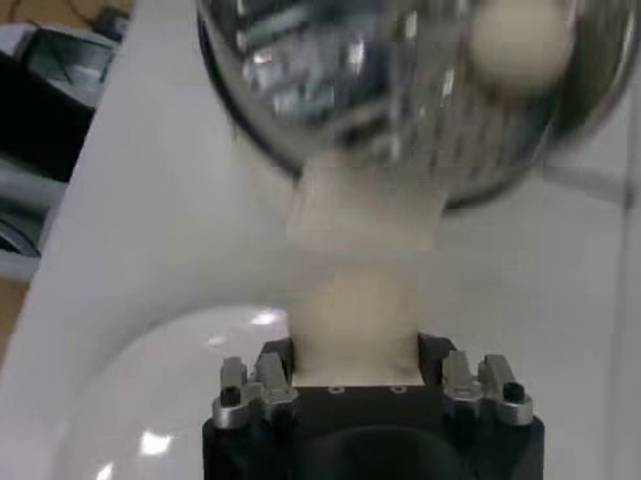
the steamer @ column 308, row 65/the surface at column 598, row 99 farther from lens - The steamer @ column 308, row 65.
the surface at column 535, row 341 observed depth - 44.4 centimeters.
greater camera distance (the surface at column 470, row 301, the surface at column 341, row 243) - The surface at column 470, row 301.
measured depth of the surface at column 221, row 350 - 39.8 centimeters.
distance from camera to the surface at column 166, row 214 - 43.4 centimeters.
the surface at column 584, row 281 z distance from camera - 46.3 centimeters.
the surface at column 341, row 243 → the steamer @ column 308, row 65 length - 14.7 centimeters.
